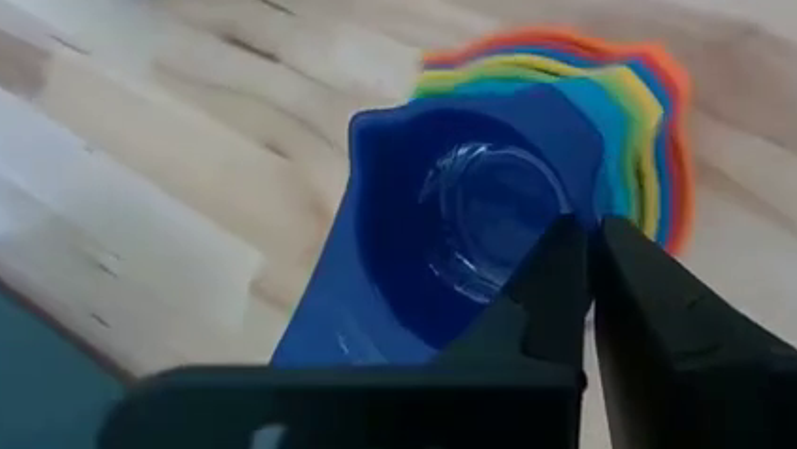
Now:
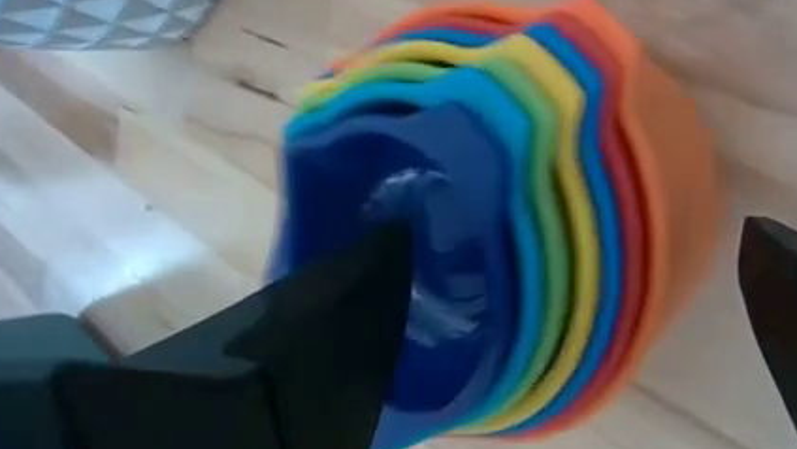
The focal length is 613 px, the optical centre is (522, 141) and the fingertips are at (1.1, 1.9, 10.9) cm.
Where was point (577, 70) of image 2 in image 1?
[658, 94]
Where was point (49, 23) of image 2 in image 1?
out of view
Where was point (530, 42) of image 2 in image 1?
[630, 72]
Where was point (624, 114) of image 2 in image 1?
[677, 125]
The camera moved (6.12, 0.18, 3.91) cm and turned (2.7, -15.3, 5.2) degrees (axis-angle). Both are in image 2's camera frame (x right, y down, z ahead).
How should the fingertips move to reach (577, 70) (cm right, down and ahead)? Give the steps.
Same point in image 1: (658, 94)
Lens distortion: small
Corrected for the turn = (658, 94) rotated by (-2.7, 15.3, -5.2) degrees = (840, 99)
Disparity in x = 840 − 577 = 263 px
Pixels from centre = 840 − 522 = 318 px
Depth = (focal length × move right − pixels from centre × move ahead) ÷ disparity = (613 × 6.12 − 318 × 3.91) ÷ 263 = (3751.56 − 1243.38) ÷ 263 = 2508.18 ÷ 263 = 9.5 cm
Right of the camera = (x − centre x) × depth ÷ focal length = (577 − 522) × 9.5 ÷ 613 = 0.9 cm
Down from the camera = (y − centre y) × depth ÷ focal length = (70 − 141) × 9.5 ÷ 613 = -1.1 cm
From the fingertips = (right, down, depth) − fingertips = (0.9, -1.1, 9.5) − (1.1, 1.9, 10.9) = (-0.2, -3.0, -1.4) cm
Would the fingertips close on that exact spot? no
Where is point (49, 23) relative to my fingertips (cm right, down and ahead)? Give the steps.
Same point in image 1: out of view, so can't triangulate
Estimated depth ≈ 21.7 cm
Right of the camera ≈ -17.0 cm
Down from the camera ≈ -4.2 cm
From the fingertips = (right, down, depth) − fingertips = (-17.0, -4.2, 21.7) − (1.1, 1.9, 10.9) = (-18.1, -6.1, 10.8) cm
Would the fingertips close on that exact spot? no
